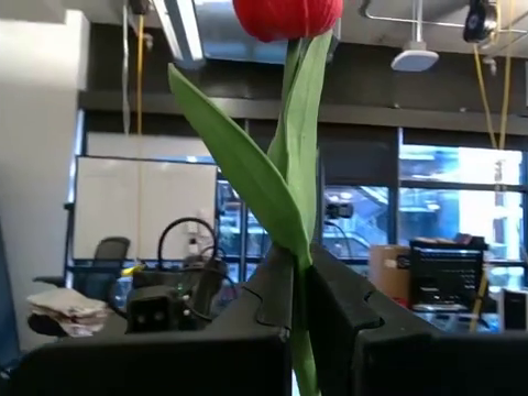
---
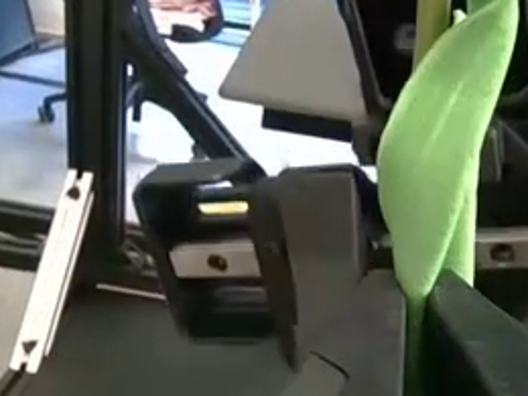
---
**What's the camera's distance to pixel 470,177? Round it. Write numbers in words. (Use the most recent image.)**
ten centimetres

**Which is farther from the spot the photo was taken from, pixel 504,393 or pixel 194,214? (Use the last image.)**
pixel 194,214

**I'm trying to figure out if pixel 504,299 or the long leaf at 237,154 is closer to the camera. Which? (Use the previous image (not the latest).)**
the long leaf at 237,154

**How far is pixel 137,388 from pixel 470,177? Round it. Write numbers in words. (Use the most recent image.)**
forty-four centimetres

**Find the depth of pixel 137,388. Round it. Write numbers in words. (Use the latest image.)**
forty-nine centimetres

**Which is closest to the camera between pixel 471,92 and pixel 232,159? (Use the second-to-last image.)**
pixel 232,159

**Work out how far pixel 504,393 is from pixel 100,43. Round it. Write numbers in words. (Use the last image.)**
forty-six centimetres

